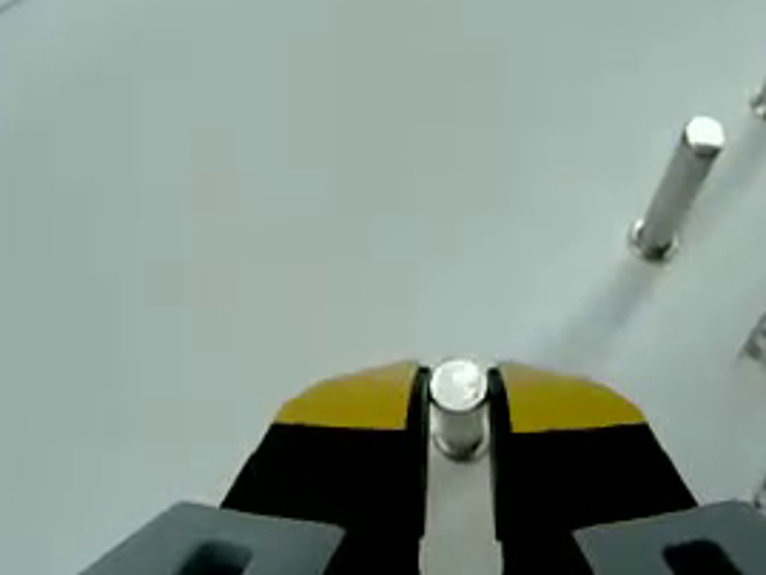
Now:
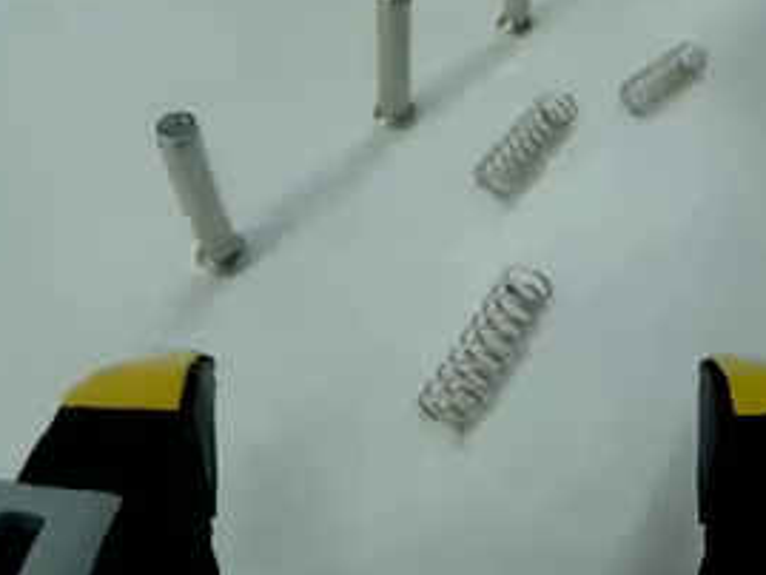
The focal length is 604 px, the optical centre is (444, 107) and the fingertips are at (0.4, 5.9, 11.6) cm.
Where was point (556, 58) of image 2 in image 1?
out of view
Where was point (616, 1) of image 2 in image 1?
out of view
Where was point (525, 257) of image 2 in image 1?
out of view
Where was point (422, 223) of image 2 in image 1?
[694, 395]
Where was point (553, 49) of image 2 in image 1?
out of view
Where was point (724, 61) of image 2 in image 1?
out of view
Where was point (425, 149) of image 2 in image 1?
[683, 290]
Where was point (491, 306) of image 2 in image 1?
[759, 501]
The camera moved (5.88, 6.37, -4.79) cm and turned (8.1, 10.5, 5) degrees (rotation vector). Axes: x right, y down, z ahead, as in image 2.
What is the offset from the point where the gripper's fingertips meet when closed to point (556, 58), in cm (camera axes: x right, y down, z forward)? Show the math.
In image 1: out of view, so can't triangulate
Estimated depth ≈ 27.5 cm
Right of the camera = (x - centre x) × depth / focal length = (556 - 444) × 27.5 / 604 = 5.1 cm
Down from the camera = (y - centre y) × depth / focal length = (58 - 107) × 27.5 / 604 = -2.2 cm
From the fingertips = (right, down, depth) - fingertips = (5.1, -2.2, 27.5) - (0.4, 5.9, 11.6) = (4.7, -8.1, 15.9) cm
Between the fingers? no
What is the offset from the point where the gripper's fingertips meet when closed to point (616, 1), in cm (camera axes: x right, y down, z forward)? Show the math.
In image 1: out of view, so can't triangulate
Estimated depth ≈ 31.9 cm
Right of the camera ≈ 9.5 cm
Down from the camera ≈ -5.8 cm
From the fingertips = (right, down, depth) - fingertips = (9.5, -5.8, 31.9) - (0.4, 5.9, 11.6) = (9.1, -11.7, 20.3) cm
Between the fingers? no
